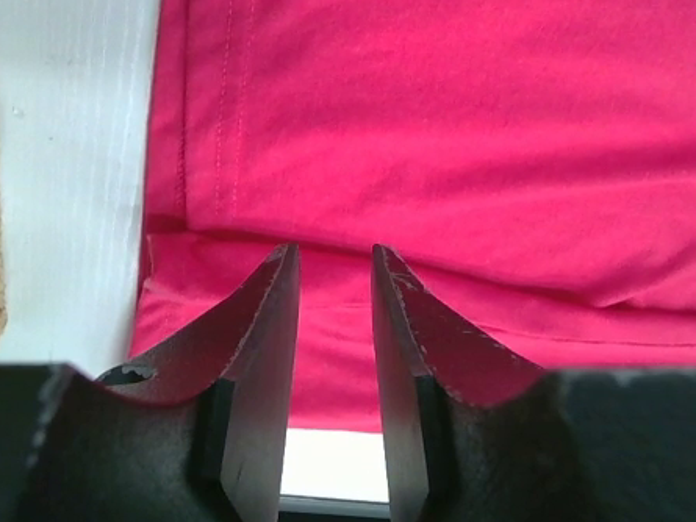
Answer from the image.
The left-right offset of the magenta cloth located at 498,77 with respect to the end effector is 0.057 metres right.
